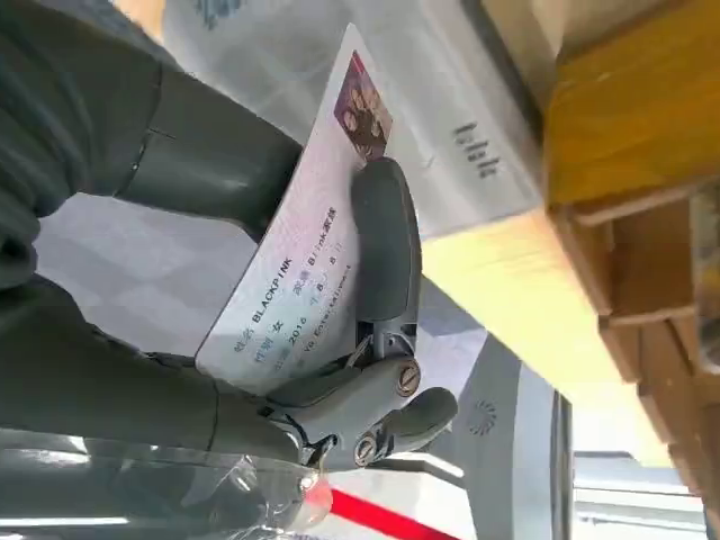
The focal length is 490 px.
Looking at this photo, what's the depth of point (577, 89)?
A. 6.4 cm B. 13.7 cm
B

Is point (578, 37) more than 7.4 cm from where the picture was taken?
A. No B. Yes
B

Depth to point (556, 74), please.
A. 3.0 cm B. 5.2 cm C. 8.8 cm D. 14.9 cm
D

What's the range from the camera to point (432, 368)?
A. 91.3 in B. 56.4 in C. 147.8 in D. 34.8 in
A

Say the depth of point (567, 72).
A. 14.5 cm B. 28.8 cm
A

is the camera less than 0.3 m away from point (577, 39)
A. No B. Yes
B

